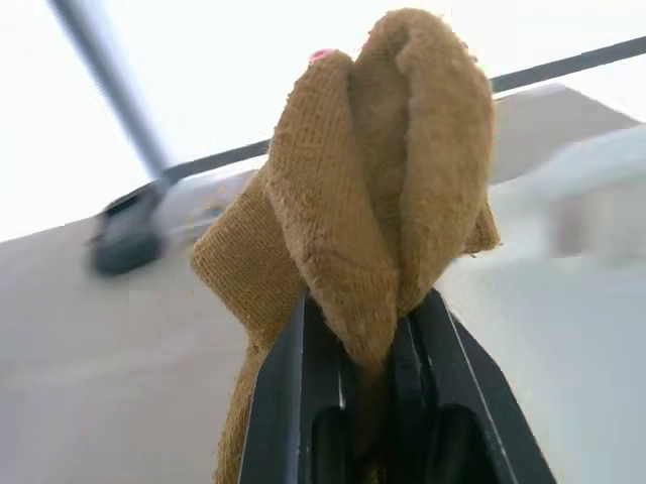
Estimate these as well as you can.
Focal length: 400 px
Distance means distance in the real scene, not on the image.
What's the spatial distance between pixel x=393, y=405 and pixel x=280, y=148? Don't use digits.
five centimetres
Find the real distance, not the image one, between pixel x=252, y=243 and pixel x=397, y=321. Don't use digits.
five centimetres
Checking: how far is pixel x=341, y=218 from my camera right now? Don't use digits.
six centimetres
